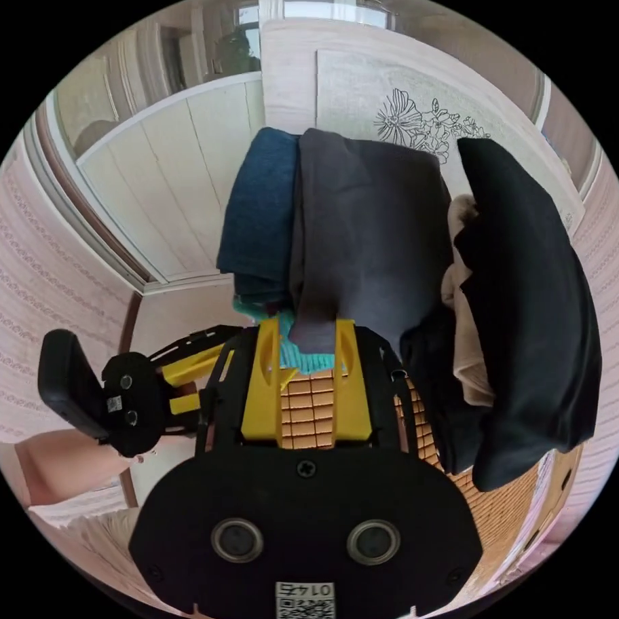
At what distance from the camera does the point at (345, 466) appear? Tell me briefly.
Somewhere near 4.2cm.
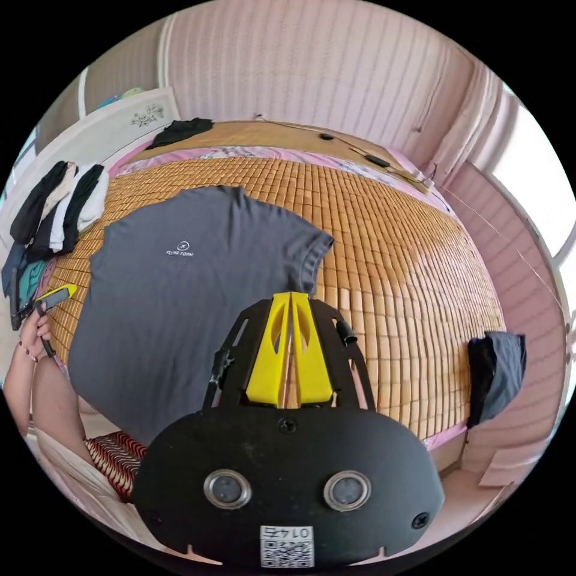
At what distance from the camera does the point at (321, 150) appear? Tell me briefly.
Somewhere near 68.6cm.
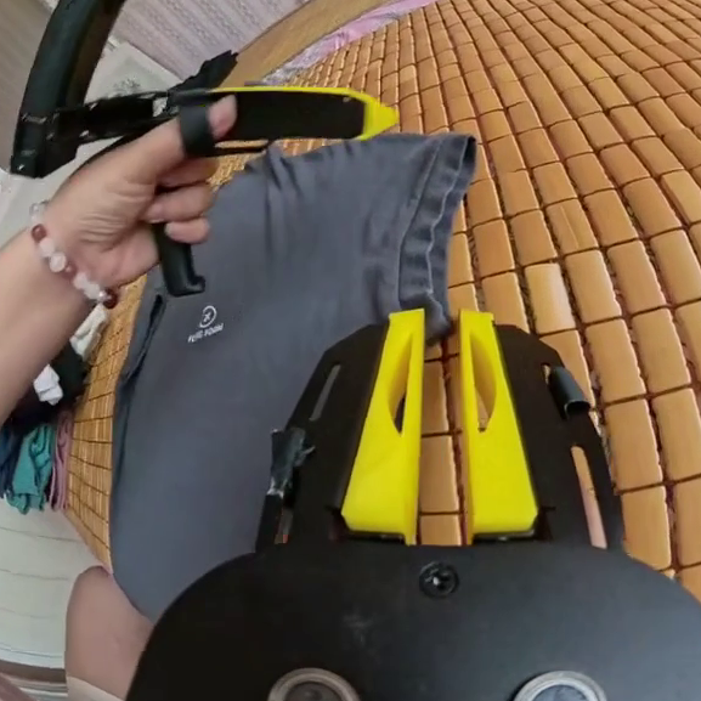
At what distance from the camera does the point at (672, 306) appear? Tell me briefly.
Somewhere near 11.7cm.
